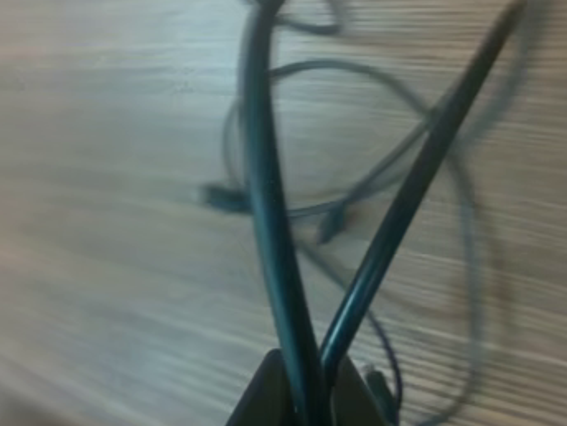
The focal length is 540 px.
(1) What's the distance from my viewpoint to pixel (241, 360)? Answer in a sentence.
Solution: It's about 0.310 metres away.
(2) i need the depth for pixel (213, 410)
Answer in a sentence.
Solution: Pixel (213, 410) sits about 0.326 metres away.
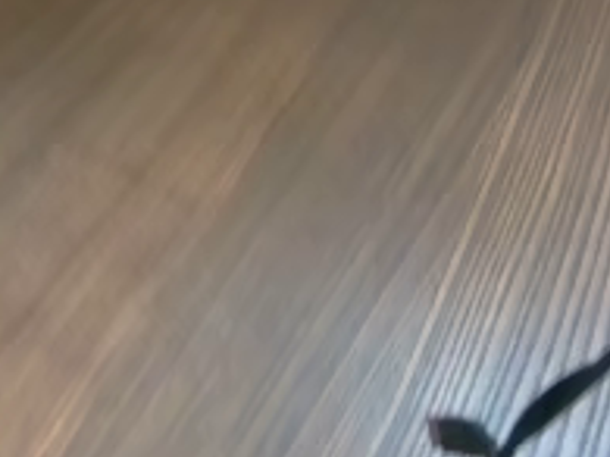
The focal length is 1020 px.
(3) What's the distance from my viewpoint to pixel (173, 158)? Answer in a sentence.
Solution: It's about 0.552 metres away.
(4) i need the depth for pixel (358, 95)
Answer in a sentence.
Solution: Pixel (358, 95) sits about 0.595 metres away.
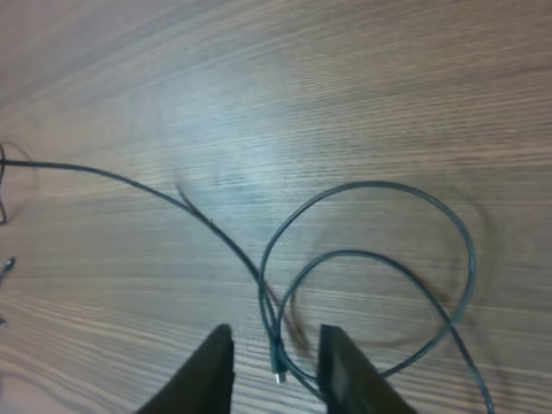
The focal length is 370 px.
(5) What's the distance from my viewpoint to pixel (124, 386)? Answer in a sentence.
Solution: It's about 0.384 metres away.
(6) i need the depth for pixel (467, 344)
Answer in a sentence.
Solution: Pixel (467, 344) sits about 0.225 metres away.
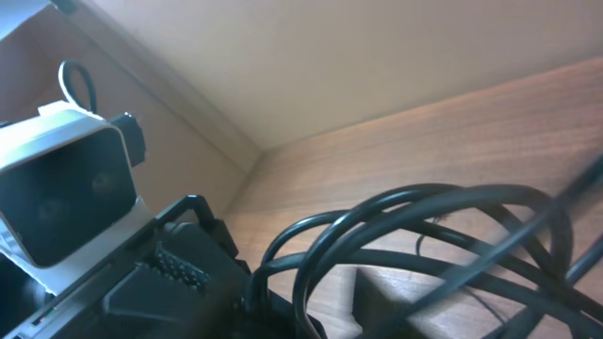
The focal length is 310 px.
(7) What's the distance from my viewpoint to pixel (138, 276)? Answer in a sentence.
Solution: It's about 0.115 metres away.
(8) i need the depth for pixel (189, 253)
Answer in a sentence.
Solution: Pixel (189, 253) sits about 0.128 metres away.
